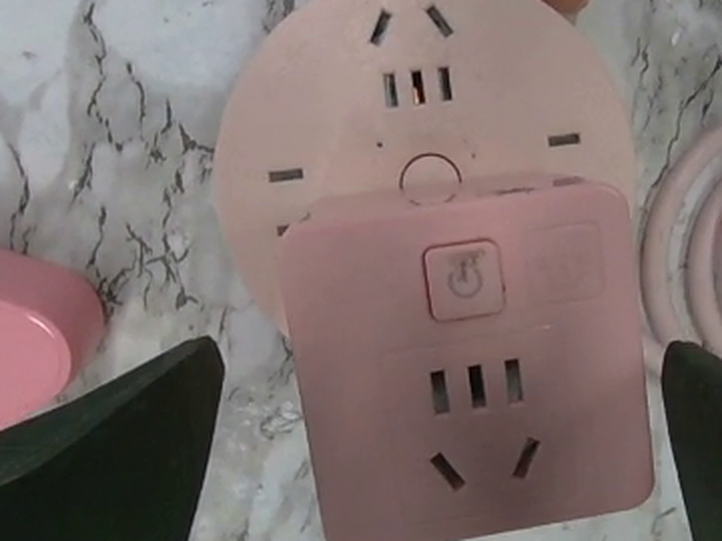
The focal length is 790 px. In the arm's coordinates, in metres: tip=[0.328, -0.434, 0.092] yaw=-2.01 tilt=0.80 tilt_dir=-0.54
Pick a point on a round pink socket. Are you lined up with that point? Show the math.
Round pink socket: at (422, 75)
Spot straight below the gripper: (440, 359)
Error right in the image ~ -0.002 m
Error up in the image ~ 0.059 m
Image right, in the arm's axes = (cos(yaw), sin(yaw)) = (cos(-2.01), sin(-2.01)) = (-0.425, -0.905)
Image up, in the arm's axes = (-sin(yaw), cos(yaw)) = (0.905, -0.425)
Move = error right * image right + error up * image up = -0.002 * (-0.425, -0.905) + 0.059 * (0.905, -0.425) = (0.054, -0.023) m
New position = tip + move = (0.328, -0.434) + (0.054, -0.023) = (0.382, -0.457) m
Distance to move = sqrt(0.054**2 + (-0.023)**2) = 0.059 m
Lined up (within 0.02 m)? 0.059 >= 0.02, so no
